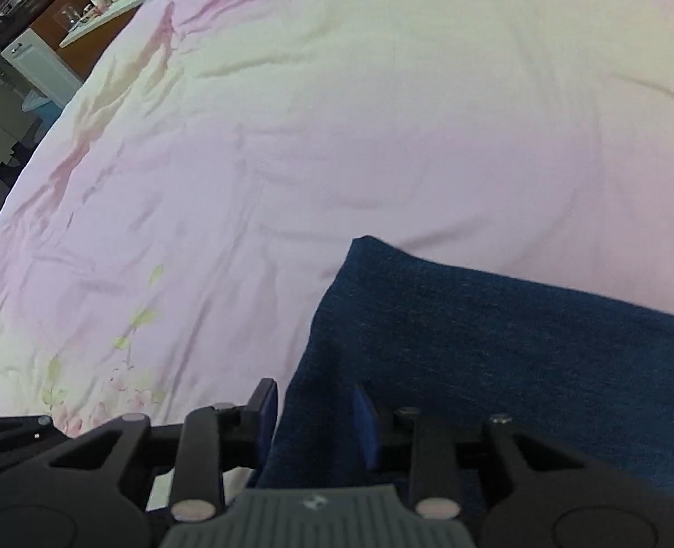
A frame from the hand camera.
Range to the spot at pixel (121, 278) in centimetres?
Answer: Close to 38.2 centimetres.
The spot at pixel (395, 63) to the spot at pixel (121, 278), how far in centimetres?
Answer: About 34.5 centimetres apart.
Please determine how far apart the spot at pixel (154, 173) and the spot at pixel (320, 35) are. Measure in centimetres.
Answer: About 24.4 centimetres.
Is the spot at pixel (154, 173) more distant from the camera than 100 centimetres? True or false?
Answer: False
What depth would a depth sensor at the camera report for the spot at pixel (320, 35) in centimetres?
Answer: It's 41.3 centimetres away.
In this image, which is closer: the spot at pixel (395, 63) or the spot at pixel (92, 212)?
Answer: I'd say the spot at pixel (395, 63).
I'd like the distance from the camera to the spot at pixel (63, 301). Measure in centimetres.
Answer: Its depth is about 40.1 centimetres.
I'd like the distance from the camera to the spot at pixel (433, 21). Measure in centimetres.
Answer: The depth is 36.3 centimetres.
